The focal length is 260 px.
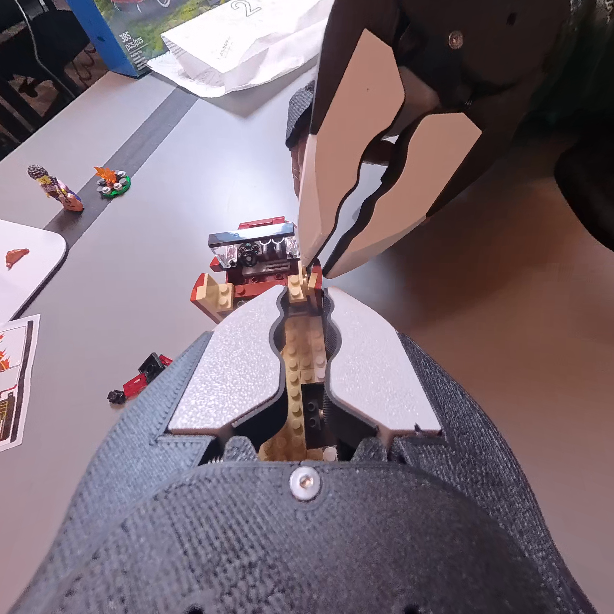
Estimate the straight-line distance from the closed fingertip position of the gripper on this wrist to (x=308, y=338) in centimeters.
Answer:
3.1

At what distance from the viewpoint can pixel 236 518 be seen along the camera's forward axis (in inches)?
1.78

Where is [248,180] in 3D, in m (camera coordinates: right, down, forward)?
(-0.057, -0.124, 0.252)

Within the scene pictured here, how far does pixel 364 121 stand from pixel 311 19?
366 millimetres

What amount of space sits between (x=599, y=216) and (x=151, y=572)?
0.941 feet

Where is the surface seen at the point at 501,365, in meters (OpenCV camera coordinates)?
(0.118, 0.035, 0.156)

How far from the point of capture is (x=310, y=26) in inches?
12.97

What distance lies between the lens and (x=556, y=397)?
14.6cm

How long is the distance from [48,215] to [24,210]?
0.033m

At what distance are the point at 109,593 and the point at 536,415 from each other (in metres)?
0.190

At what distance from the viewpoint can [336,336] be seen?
0.095 meters

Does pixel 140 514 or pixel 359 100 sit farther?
pixel 359 100

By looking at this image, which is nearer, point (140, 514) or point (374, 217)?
point (140, 514)

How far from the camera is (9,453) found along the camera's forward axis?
165 mm

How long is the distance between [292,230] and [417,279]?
100mm

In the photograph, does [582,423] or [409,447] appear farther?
[582,423]

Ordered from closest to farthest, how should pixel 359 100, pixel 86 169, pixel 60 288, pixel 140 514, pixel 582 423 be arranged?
1. pixel 140 514
2. pixel 359 100
3. pixel 582 423
4. pixel 60 288
5. pixel 86 169

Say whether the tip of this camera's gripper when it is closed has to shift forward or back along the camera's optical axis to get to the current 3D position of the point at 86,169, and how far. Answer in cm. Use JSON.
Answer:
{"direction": "forward", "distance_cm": 14.5}

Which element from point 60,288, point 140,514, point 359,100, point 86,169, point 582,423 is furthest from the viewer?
point 86,169

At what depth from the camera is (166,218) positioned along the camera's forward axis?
24.2 cm

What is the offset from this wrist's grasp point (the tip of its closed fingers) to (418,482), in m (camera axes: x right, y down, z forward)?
(0.022, 0.043, -0.094)

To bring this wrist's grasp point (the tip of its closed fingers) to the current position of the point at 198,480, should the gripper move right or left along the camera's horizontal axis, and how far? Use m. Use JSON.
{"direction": "left", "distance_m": 0.021}

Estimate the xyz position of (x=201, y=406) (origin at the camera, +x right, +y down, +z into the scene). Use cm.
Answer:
(-2.8, 2.6, 6.8)

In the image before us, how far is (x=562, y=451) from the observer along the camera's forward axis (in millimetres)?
135

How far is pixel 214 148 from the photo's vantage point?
0.919 ft

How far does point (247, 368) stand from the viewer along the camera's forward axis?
3.15 inches

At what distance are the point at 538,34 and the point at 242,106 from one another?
0.300 meters
